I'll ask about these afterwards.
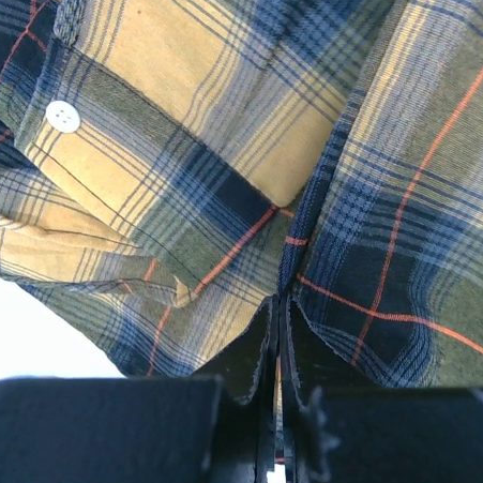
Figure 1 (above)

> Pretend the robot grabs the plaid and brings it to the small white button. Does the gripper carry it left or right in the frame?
left
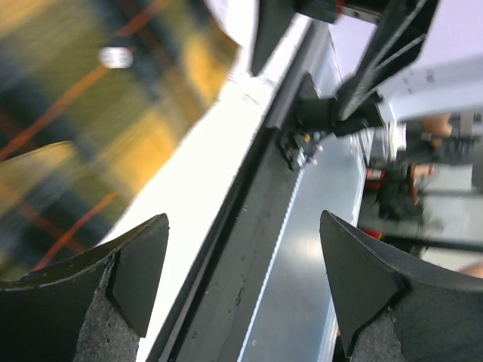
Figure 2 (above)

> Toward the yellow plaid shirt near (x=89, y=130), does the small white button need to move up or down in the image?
down
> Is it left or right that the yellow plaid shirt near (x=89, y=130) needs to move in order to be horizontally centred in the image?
right
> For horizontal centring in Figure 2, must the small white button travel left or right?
right
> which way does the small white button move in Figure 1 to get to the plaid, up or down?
down
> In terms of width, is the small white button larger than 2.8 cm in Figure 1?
nope
